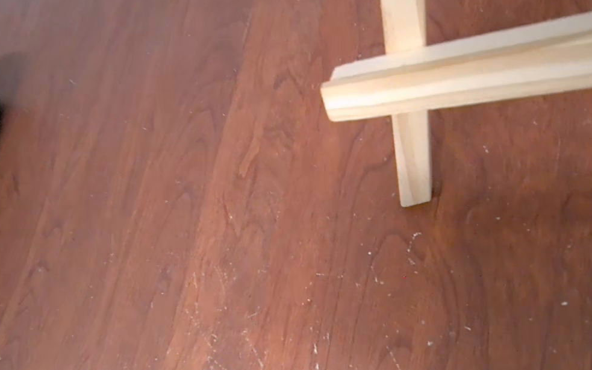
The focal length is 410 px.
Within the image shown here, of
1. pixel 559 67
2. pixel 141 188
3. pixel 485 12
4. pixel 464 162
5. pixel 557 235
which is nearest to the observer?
pixel 559 67

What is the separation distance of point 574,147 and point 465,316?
87mm

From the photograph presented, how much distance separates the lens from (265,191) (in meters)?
0.257

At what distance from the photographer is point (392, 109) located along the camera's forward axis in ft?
0.497

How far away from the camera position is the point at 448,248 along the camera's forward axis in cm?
20.4

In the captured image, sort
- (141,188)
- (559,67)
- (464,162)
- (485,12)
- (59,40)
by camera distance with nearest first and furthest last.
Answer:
1. (559,67)
2. (464,162)
3. (485,12)
4. (141,188)
5. (59,40)

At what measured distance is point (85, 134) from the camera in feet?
1.174

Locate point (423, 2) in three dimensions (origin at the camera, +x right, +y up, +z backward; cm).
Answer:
(4.2, 5.7, -14.8)

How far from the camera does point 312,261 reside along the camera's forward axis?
0.747 feet

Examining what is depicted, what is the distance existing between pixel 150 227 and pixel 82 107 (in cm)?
16.4

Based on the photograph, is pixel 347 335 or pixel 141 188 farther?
pixel 141 188

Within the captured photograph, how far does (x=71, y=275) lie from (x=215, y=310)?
14.2 cm

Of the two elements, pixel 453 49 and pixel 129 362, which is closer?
pixel 453 49

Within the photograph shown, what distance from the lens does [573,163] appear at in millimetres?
198

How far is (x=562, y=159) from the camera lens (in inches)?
7.88

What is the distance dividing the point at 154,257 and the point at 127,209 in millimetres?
51

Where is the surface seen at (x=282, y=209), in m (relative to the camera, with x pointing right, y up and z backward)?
(-0.010, -0.014, -0.248)

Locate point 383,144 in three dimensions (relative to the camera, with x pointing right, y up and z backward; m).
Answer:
(0.048, 0.021, -0.237)

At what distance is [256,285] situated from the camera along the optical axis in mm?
236

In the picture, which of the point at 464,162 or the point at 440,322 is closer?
the point at 440,322

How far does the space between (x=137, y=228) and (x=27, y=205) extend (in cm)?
14.9

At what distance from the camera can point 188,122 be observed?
1.013 feet

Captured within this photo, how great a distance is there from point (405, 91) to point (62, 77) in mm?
390
